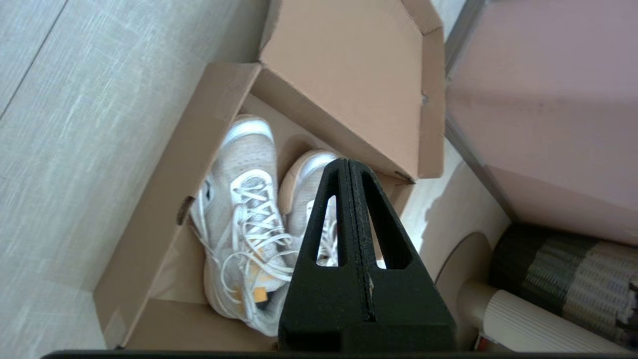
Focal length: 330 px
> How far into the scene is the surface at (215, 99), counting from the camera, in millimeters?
I'd say 315 mm.
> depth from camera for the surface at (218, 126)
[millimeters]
291 mm or so.
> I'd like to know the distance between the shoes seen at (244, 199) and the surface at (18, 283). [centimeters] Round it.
About 23 cm, straight-line.
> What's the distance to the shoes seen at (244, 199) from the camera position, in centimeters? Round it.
Roughly 36 cm.
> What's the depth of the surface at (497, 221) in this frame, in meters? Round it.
Looks like 1.03 m.
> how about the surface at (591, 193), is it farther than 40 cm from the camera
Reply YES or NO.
YES
